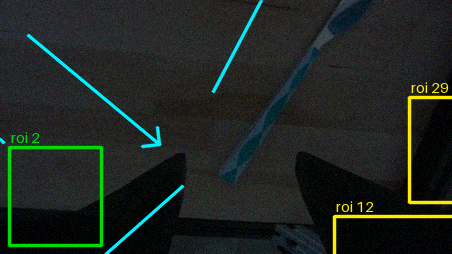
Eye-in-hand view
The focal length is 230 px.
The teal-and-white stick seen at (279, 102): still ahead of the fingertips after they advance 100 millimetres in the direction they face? No.
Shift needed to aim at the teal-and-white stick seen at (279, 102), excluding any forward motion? Right: 29 millimetres, then up: 12 millimetres.
